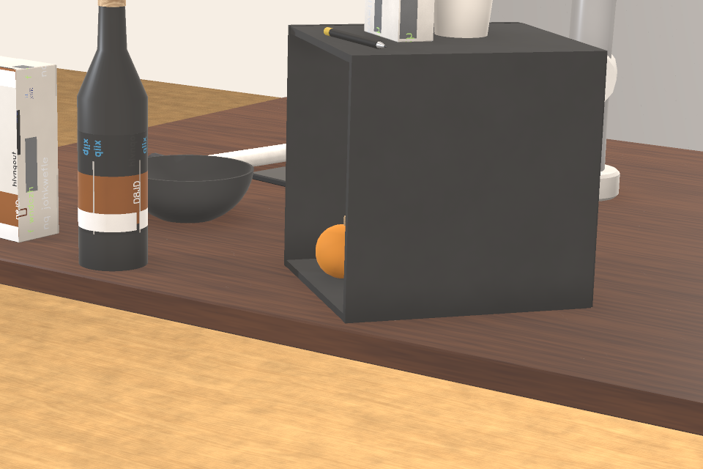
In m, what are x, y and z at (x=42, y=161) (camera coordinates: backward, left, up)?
(-2.097, 0.356, 0.084)

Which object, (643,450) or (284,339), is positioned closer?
(284,339)

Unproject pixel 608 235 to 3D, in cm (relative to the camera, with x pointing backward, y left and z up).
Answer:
(-219.8, -31.1, -0.1)

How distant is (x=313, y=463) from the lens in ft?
11.575

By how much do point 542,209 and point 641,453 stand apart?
6.187 feet

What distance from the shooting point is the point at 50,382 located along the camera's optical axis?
3.963 m

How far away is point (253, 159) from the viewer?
252.6cm

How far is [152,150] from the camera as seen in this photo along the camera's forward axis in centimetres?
264.1

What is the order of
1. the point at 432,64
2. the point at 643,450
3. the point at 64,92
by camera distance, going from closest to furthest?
the point at 432,64 < the point at 643,450 < the point at 64,92

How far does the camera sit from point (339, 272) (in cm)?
192.2

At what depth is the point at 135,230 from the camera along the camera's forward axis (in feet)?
6.491

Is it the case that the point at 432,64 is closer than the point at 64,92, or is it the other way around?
the point at 432,64

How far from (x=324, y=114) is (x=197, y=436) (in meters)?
1.778

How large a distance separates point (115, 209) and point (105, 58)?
0.531ft

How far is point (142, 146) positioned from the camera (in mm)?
1967

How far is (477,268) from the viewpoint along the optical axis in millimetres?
1835

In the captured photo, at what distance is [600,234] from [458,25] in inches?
16.71
